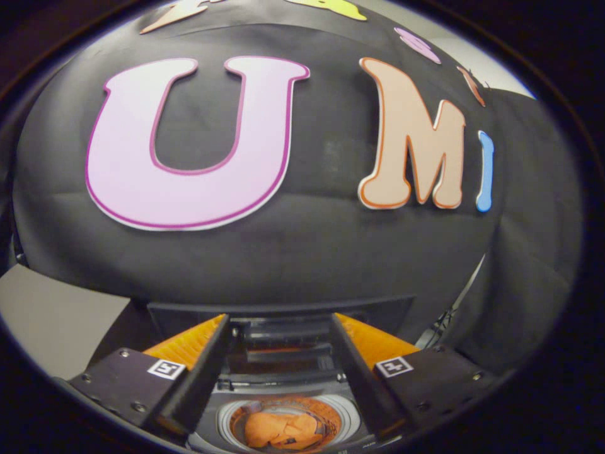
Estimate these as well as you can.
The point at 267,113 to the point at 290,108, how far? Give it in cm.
3.1 cm.

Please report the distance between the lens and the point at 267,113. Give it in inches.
8.3 in.

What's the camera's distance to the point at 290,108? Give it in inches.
8.6 in.

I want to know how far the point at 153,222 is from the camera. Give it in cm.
19.5 cm.

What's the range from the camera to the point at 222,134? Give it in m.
0.203 m.

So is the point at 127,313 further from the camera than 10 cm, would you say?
Yes.

